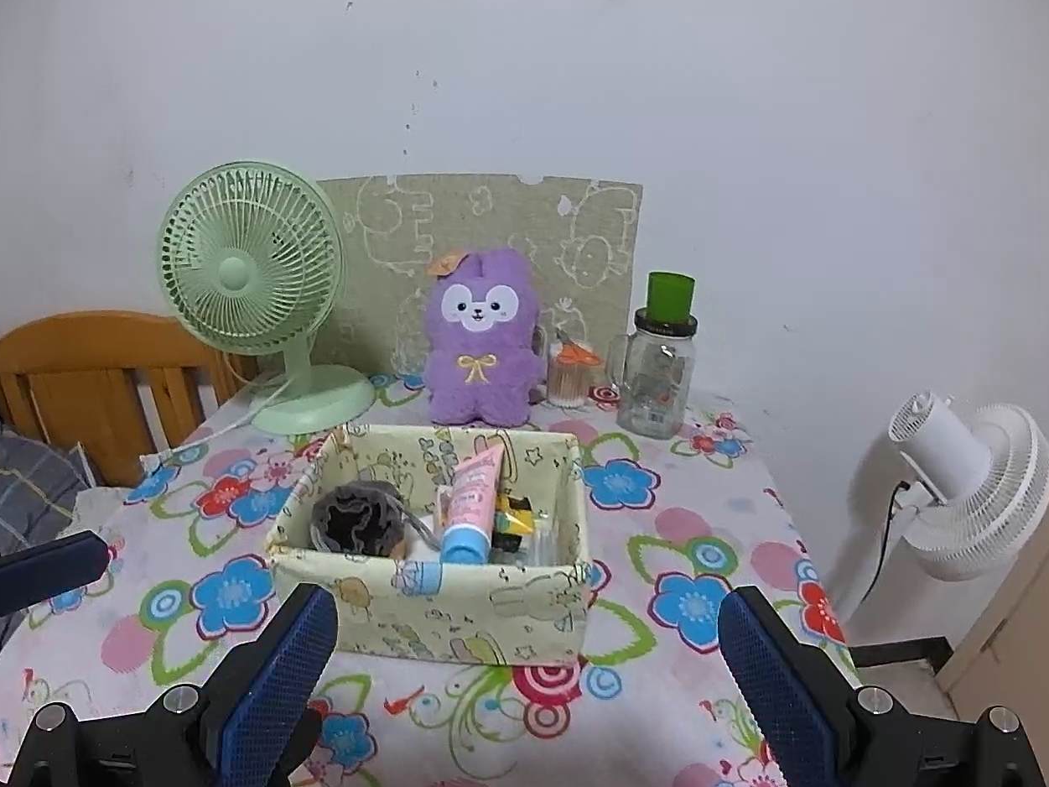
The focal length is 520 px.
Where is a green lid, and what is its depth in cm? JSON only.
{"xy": [671, 294], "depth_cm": 52.5}
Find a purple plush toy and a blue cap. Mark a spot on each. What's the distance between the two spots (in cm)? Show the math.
Purple plush toy: pixel (480, 341), depth ~ 58.0 cm
Blue cap: pixel (465, 546), depth ~ 28.4 cm
Difference across the image ~ 18.0 cm
Depth difference = 58.0 - 28.4 = 29.6 cm
Distance = sqrt(difference across the image**2 + depth difference**2) = sqrt(18.0**2 + 29.6**2) = 34.6 cm
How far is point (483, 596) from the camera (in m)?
0.28
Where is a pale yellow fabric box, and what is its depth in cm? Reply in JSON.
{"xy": [447, 613], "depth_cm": 29.0}
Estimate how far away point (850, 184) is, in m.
0.54
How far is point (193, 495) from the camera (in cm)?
46.6
